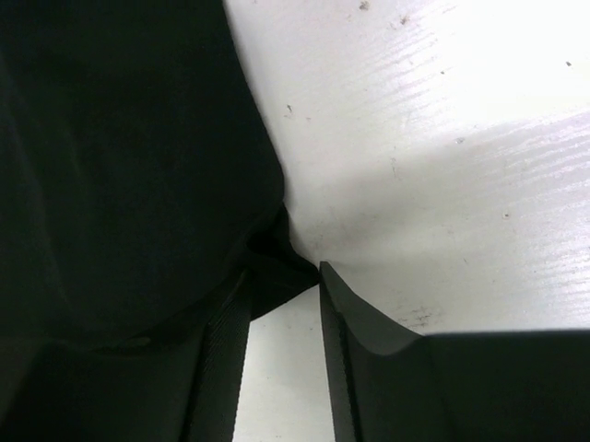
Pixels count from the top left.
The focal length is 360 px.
Determine if the end effector, advanced 4 inches along its pointing direction, would still be short of the black fabric @ (x=142, y=192).
[1] No
[2] Yes
1
Is the gripper currently to the right of the black fabric @ (x=142, y=192), so that it must move left?
[1] Yes
[2] No
1
